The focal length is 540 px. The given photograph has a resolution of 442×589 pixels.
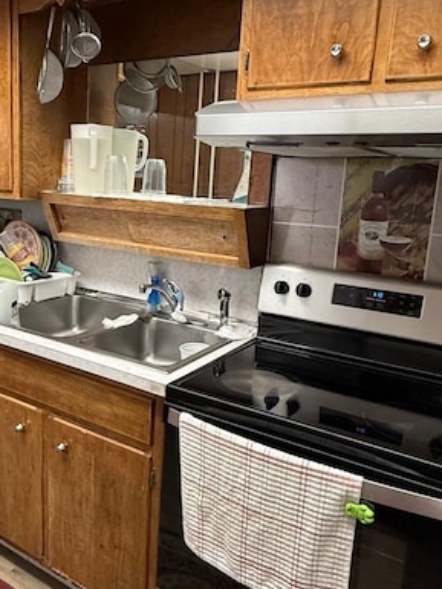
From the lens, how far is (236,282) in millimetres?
1921

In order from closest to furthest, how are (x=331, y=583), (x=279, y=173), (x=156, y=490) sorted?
(x=331, y=583)
(x=156, y=490)
(x=279, y=173)

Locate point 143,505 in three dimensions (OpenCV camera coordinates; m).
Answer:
(-0.23, 0.60, 1.52)

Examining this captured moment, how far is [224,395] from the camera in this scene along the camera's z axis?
1.31 m

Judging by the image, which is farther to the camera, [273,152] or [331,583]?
[273,152]

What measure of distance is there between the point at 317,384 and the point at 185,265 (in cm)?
75

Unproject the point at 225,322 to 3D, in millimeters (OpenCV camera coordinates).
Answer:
(4, 97, 1910)

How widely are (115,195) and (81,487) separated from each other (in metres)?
1.03

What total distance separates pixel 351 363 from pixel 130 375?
0.66 meters

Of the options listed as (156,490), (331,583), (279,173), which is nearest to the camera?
(331,583)

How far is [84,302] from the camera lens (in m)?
2.17

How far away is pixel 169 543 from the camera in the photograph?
1.43m

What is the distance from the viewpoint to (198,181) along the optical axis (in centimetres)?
193

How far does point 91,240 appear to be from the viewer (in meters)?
2.06

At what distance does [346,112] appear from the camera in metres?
1.15

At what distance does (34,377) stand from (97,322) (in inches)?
20.1

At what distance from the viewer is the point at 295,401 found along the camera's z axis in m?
1.34

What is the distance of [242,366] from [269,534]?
1.56 feet

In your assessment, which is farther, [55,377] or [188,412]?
[55,377]

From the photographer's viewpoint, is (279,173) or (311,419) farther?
(279,173)

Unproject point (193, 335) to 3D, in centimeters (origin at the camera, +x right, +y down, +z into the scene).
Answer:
(-11, 14, 189)

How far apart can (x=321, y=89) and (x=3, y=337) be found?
1.20 m

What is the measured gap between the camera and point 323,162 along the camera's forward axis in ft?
5.63
